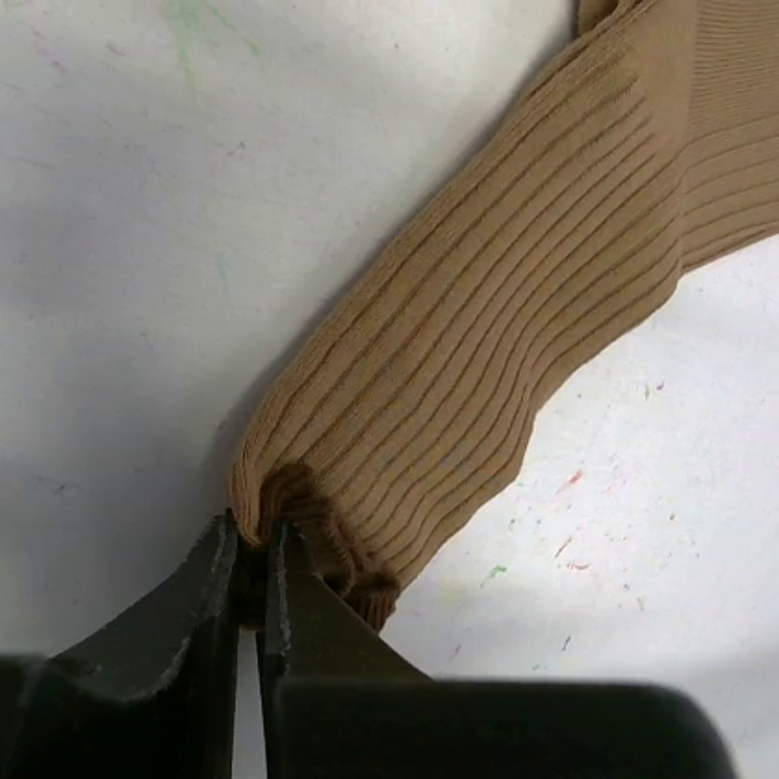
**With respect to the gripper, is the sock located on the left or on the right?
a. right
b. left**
a

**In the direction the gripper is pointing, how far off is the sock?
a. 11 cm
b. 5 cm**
a

